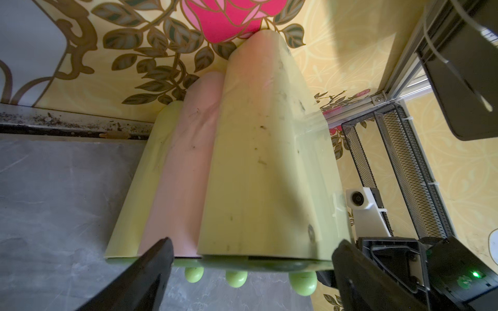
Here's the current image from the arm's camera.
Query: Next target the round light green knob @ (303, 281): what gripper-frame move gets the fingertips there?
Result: 43 millimeters to the right, 66 millimeters down, 20 millimeters forward
